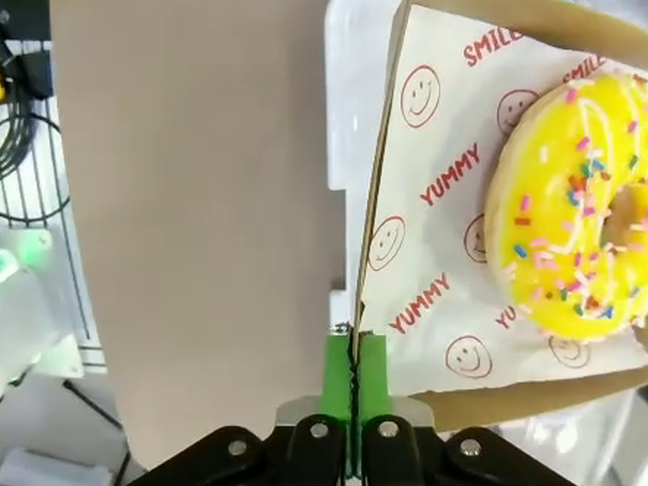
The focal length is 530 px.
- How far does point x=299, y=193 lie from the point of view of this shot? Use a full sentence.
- The distance between the lens and point x=299, y=193 is 47.5 centimeters.
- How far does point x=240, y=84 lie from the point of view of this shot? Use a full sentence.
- The distance between the lens and point x=240, y=84 is 43.7 centimeters.
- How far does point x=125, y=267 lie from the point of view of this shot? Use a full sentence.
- The distance between the lens and point x=125, y=267 is 50.5 centimeters.
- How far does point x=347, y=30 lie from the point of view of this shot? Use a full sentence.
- The distance between the lens and point x=347, y=30 is 39.7 centimeters.
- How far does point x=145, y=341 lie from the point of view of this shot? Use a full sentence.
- The distance between the lens and point x=145, y=341 is 54.0 centimeters.
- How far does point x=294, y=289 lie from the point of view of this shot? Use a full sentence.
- The distance between the lens and point x=294, y=289 is 51.2 centimeters.
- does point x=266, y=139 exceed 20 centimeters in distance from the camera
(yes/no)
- Yes.
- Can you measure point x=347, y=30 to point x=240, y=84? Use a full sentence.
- The actual distance between point x=347, y=30 and point x=240, y=84 is close to 10.4 centimeters.
